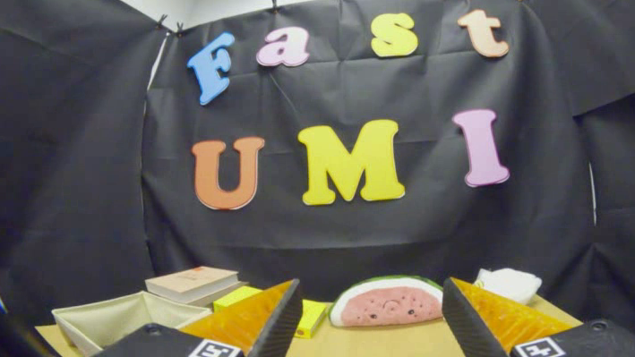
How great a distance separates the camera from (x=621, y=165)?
524 mm

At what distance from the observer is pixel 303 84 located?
1.051 meters

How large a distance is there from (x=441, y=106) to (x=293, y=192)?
0.631 metres

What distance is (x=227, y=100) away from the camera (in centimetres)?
114.0

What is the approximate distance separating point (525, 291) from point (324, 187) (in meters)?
0.720

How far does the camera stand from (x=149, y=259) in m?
1.125

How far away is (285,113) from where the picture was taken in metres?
1.060

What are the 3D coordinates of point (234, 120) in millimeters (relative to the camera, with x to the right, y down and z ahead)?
(-347, -259, 1122)

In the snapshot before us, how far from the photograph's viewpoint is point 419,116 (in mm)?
930

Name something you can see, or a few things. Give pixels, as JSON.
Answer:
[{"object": "open beige fabric storage box", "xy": [114, 321]}]

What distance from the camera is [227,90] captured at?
1145 millimetres

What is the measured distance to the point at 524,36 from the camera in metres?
0.800

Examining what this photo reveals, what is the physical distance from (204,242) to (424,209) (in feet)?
2.789

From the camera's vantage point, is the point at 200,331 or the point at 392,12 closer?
the point at 200,331

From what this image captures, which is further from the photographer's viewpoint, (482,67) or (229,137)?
(229,137)

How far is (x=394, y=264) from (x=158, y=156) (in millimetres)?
1077

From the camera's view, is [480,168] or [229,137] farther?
[229,137]

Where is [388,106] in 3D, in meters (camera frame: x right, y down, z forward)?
(0.243, -0.288, 0.964)
